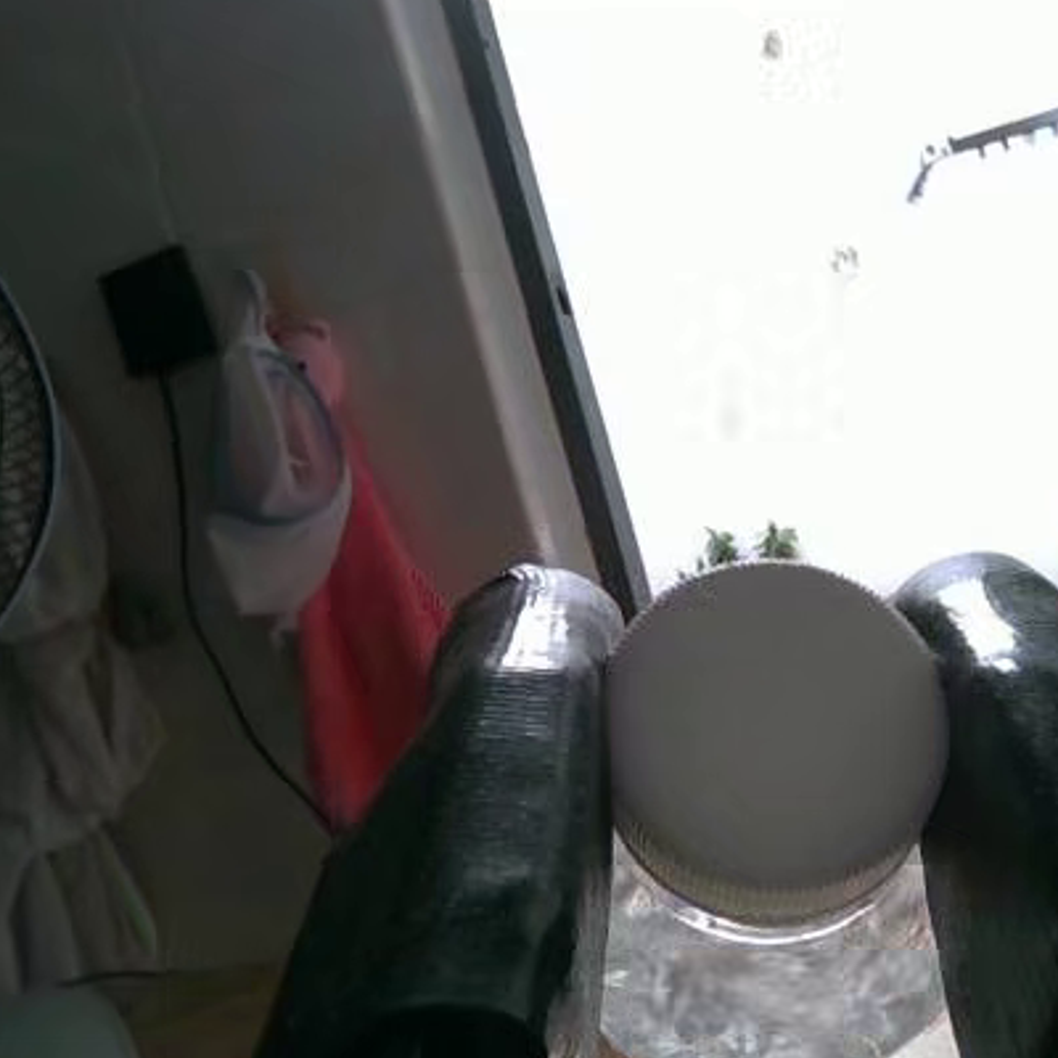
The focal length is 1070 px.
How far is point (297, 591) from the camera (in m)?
0.787
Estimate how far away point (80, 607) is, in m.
0.845
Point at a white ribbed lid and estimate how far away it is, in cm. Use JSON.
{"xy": [776, 707], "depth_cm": 8.4}
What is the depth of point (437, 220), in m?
0.810
